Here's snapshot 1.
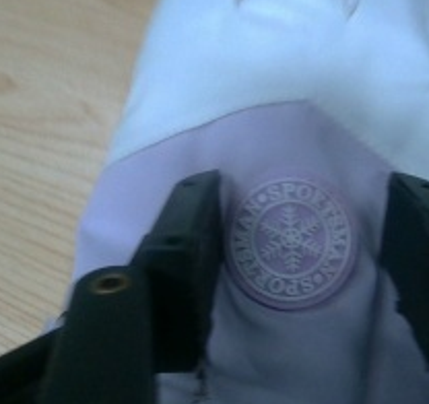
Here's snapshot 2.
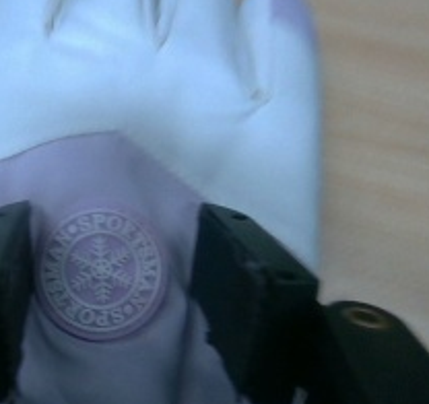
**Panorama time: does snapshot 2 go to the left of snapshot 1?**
no

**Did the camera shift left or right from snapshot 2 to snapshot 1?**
left

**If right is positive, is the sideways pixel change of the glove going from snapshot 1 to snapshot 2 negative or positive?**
negative

